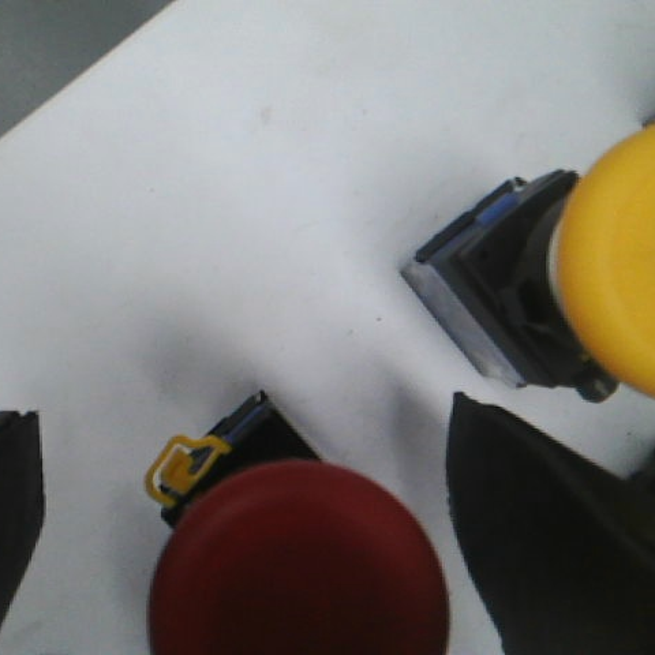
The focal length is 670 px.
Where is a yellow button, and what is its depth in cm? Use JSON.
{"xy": [617, 255], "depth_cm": 8.7}
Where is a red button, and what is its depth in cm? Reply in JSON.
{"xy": [299, 558], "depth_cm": 8.4}
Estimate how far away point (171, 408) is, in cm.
15.8
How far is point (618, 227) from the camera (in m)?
0.09
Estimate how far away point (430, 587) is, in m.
0.08
